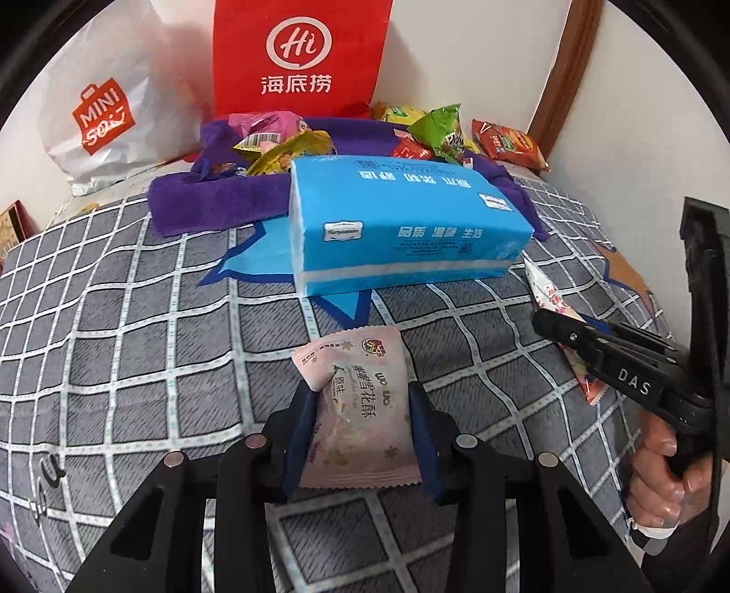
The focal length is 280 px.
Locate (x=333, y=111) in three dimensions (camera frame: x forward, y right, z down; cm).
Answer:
(31.7, -3.7, -29.1)

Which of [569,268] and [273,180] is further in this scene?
[569,268]

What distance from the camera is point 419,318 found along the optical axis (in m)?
0.164

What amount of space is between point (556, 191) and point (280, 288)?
1.687 feet

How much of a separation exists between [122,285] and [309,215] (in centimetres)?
14.9

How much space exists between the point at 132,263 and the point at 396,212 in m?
0.194

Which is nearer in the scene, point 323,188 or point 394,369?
point 394,369

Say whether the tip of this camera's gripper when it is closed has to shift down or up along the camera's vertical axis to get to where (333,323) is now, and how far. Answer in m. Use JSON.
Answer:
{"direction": "up", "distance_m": 0.031}

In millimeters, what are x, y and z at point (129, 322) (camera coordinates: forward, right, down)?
(133, -145, 4)

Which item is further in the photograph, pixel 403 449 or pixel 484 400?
pixel 484 400

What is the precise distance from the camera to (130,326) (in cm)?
13.1

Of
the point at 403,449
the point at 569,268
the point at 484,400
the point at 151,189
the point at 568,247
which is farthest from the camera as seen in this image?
the point at 568,247

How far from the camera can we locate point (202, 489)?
0.061 m

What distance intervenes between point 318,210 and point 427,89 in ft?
1.616

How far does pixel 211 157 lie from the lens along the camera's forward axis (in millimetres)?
210

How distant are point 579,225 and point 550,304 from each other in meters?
0.293

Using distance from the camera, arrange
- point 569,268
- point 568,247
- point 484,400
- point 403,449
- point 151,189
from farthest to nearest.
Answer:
point 568,247 > point 569,268 > point 151,189 > point 484,400 > point 403,449

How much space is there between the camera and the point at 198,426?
4.22 inches

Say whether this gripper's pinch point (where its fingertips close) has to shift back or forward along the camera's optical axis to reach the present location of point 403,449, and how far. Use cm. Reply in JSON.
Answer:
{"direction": "back", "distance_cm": 3.3}

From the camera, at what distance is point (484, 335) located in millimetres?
164

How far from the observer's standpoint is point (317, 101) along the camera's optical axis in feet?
0.985

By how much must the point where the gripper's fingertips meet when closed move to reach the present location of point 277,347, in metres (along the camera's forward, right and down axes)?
(0.011, -0.043, -0.019)

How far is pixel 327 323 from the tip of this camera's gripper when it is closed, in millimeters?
44

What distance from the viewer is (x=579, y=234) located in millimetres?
301

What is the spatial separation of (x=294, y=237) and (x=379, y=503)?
0.147 m

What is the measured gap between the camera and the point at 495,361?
0.154 m

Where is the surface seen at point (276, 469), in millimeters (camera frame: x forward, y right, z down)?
(68, -23, 43)
